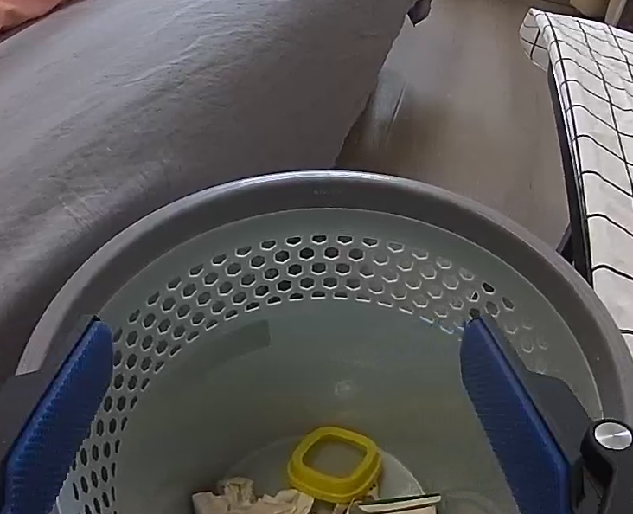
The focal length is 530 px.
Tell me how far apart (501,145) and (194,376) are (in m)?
1.025

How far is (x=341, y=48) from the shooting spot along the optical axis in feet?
1.976

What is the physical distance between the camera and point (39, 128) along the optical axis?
28.6cm

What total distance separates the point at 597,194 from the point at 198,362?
10.54 inches

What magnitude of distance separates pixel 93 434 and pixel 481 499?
0.262m

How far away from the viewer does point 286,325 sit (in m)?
0.348

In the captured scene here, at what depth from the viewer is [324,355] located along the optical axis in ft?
1.214

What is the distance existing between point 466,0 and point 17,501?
1961mm

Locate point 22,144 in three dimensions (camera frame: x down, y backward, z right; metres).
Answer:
(-0.063, -0.275, -0.173)

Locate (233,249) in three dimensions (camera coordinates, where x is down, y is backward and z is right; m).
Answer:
(-0.004, -0.292, -0.045)

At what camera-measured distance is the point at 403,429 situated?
40.4cm

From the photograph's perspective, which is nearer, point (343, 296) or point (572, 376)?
point (572, 376)

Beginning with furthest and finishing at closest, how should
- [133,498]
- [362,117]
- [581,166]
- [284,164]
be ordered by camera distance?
[362,117] > [284,164] > [581,166] > [133,498]

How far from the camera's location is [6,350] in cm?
22.6

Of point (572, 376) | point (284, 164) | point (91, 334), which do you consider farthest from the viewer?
point (284, 164)

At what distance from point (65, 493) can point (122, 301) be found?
0.332ft

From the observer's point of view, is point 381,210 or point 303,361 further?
point 303,361

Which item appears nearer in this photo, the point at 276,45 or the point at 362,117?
the point at 276,45

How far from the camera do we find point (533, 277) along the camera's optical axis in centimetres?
24.9

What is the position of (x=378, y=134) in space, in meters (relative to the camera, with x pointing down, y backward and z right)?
(-0.269, -1.155, 0.139)

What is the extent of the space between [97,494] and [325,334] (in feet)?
0.604

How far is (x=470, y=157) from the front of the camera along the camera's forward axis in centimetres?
112.1

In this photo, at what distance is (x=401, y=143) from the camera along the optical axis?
1139 millimetres
